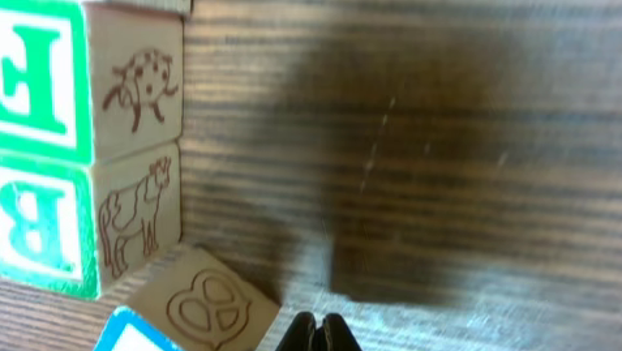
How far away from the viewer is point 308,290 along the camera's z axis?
0.358 feet

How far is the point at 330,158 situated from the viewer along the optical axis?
98mm

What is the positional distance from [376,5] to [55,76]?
0.206ft

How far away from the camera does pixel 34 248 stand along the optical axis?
0.09 m

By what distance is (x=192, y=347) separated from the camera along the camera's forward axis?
0.291 feet

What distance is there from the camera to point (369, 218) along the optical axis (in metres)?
0.10

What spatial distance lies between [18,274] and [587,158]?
0.402 feet

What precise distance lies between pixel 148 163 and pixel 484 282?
82 millimetres

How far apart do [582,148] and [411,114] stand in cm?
3.4

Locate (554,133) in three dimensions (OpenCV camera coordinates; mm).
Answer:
(49, -8, 83)

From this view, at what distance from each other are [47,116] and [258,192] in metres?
0.05

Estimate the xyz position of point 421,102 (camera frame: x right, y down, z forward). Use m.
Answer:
(0.023, -0.015, 0.089)

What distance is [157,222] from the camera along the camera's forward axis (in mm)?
104

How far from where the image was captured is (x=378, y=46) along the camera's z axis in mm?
89

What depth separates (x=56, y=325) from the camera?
14.0cm

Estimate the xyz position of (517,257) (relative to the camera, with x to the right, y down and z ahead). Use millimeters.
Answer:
(45, 18, 92)

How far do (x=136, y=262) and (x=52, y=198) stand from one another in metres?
0.02

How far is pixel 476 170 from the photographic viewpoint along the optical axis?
9.0 cm
